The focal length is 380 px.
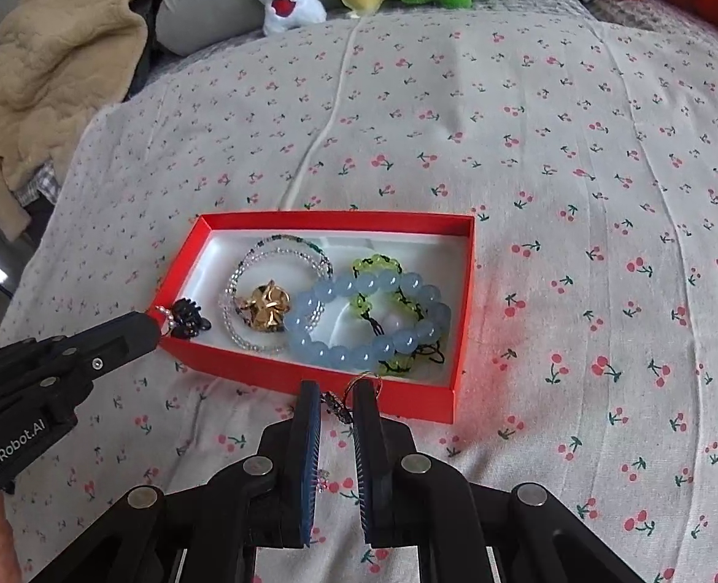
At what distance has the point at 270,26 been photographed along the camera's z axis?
0.521 m

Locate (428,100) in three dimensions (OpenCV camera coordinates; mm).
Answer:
(66, -178, 317)

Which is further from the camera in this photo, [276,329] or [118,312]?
[118,312]

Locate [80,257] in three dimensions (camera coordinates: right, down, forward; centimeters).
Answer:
(-34.3, -4.3, 37.2)

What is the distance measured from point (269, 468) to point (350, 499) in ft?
0.399

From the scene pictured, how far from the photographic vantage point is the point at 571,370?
17.7 cm

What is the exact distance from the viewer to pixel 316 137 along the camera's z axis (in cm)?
34.0

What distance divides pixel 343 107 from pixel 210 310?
0.830 feet

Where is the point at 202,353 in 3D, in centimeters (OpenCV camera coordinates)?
(-8.6, 3.4, 19.3)

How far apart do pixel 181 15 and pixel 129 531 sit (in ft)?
3.044

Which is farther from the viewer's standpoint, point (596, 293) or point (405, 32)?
point (405, 32)

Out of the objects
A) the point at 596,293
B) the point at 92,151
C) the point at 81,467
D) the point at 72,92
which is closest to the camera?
the point at 596,293

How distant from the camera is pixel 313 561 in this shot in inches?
6.17

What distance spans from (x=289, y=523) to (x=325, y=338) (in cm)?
13.1

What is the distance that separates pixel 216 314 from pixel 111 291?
0.174 meters

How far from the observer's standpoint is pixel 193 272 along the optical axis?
0.765 ft

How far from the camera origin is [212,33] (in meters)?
0.641

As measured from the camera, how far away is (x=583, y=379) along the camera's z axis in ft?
0.561

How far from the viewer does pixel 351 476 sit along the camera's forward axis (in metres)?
0.180

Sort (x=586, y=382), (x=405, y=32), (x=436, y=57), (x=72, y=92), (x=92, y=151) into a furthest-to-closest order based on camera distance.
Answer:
(x=72, y=92) → (x=92, y=151) → (x=405, y=32) → (x=436, y=57) → (x=586, y=382)

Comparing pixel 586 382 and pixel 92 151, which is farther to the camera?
pixel 92 151

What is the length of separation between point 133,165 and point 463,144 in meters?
0.456

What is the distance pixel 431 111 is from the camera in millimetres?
312
